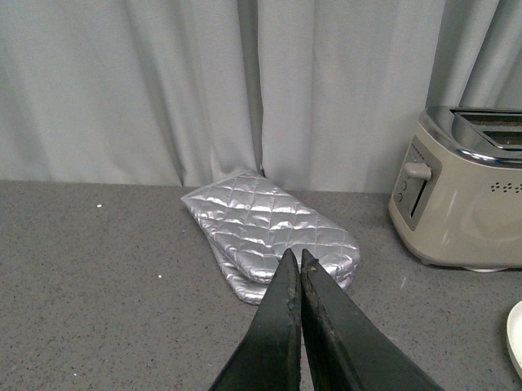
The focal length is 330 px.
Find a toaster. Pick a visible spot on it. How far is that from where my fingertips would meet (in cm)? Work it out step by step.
Where the fingertips would meet: at (293, 259), depth ≈ 10.2 cm
Toaster: at (455, 204), depth ≈ 39.3 cm
Forward = object depth - fingertip depth = 39.3 - 10.2 = 29.1 cm
Right of the fingertips ≈ 22.7 cm
Down from the fingertips ≈ -1.4 cm
Total distance = √(forward² + right² + down²) = √(29.1² + 22.7² + (-1.4)²) = 36.9 cm
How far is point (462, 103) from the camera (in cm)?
52.2
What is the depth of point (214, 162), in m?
0.590
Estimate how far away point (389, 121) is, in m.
0.527
